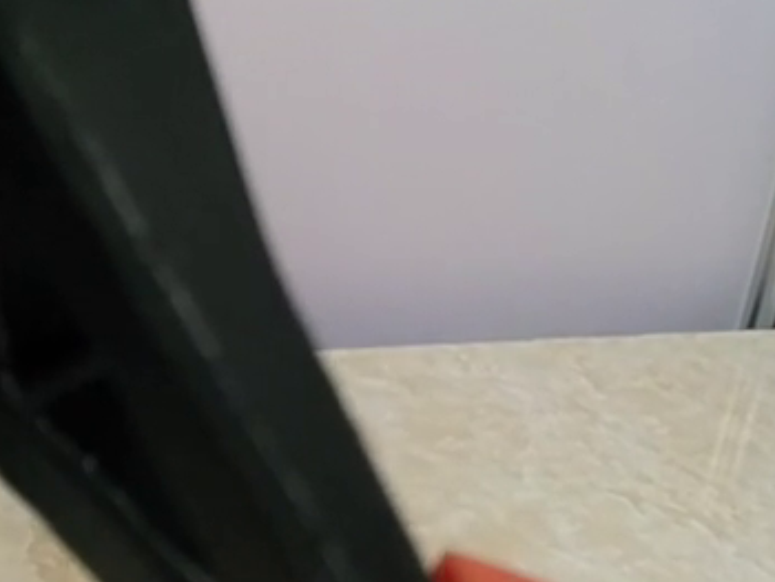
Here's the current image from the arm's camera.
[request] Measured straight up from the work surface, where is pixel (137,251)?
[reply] Its height is 31.2 centimeters.
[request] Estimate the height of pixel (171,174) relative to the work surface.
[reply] Its height is 31.6 centimeters.
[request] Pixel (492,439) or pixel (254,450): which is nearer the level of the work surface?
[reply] It's pixel (492,439).
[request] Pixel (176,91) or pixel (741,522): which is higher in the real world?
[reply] It's pixel (176,91).
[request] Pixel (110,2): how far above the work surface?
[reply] Its height is 32.5 centimeters.
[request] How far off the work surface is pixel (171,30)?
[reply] It's 32.3 centimeters up.
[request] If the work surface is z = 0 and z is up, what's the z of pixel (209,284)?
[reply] Its height is 31.1 centimeters.
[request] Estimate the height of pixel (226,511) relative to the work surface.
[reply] Its height is 29.9 centimeters.
